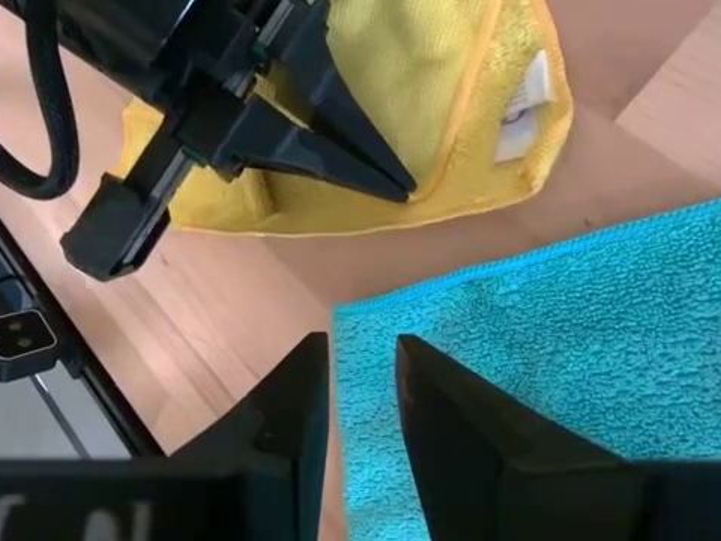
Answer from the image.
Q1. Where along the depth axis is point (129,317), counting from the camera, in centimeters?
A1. roughly 34.2cm

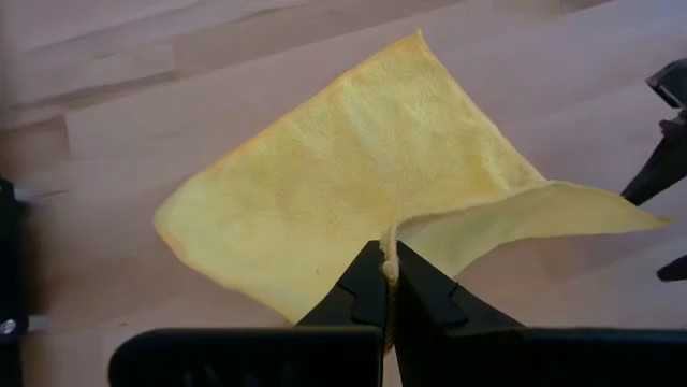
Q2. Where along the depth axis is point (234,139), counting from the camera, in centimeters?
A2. roughly 31.0cm

